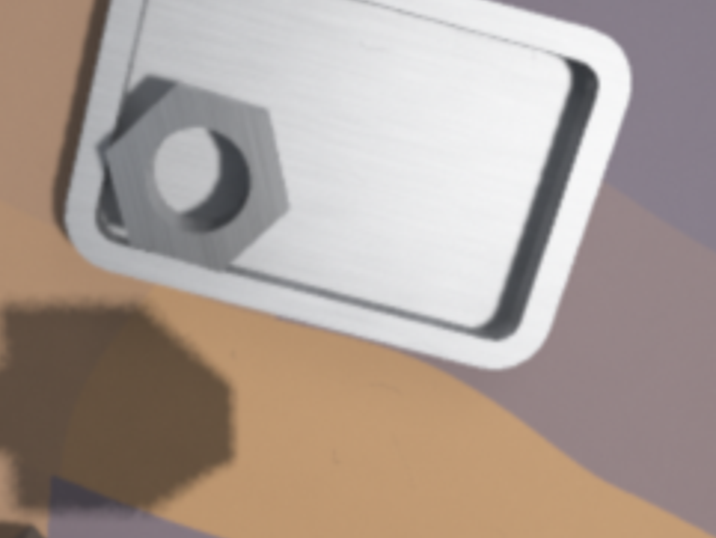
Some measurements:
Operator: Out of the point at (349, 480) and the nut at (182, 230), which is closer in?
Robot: nut at (182, 230)
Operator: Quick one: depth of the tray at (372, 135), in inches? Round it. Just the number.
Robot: 9
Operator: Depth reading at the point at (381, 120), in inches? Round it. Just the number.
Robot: 9
